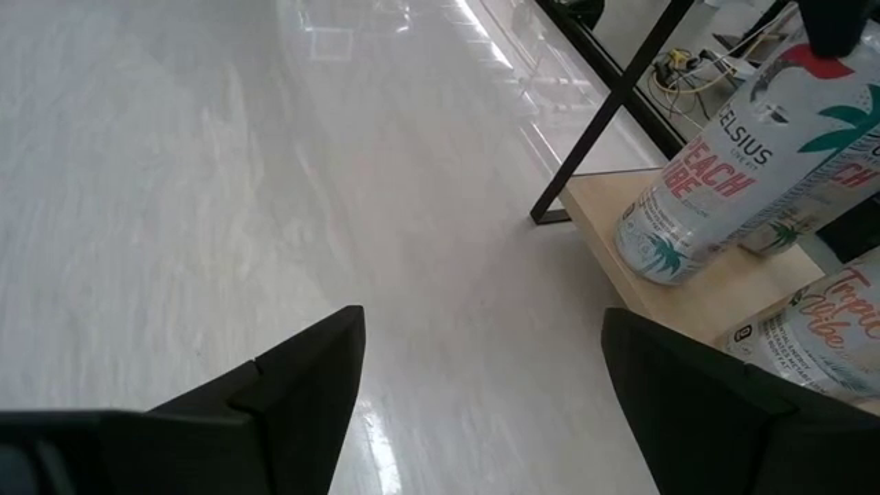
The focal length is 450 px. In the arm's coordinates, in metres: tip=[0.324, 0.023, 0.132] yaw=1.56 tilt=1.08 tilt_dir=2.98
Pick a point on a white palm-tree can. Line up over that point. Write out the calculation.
White palm-tree can: pixel (795, 125)
Where the gripper would land: (384, 468)
Error right in the image ≈ 0.147 m
Error up in the image ≈ 0.116 m
Image right, in the arm's axes = (cos(yaw), sin(yaw)) = (cos(1.56), sin(1.56)) = (0.011, 1.000)
Image up, in the arm's axes = (-sin(yaw), cos(yaw)) = (-1.000, 0.011)
Move = error right × image right + error up × image up = 0.147 × (0.011, 1.000) + 0.116 × (-1.000, 0.011) = (-0.114, 0.148) m
New position = tip + move = (0.324, 0.023) + (-0.114, 0.148) = (0.210, 0.171) m
Length of the move = √((-0.114)² + 0.148²) = 0.187 m
Lined up before the move (within 0.02 m)? 0.187 ≥ 0.02, so no
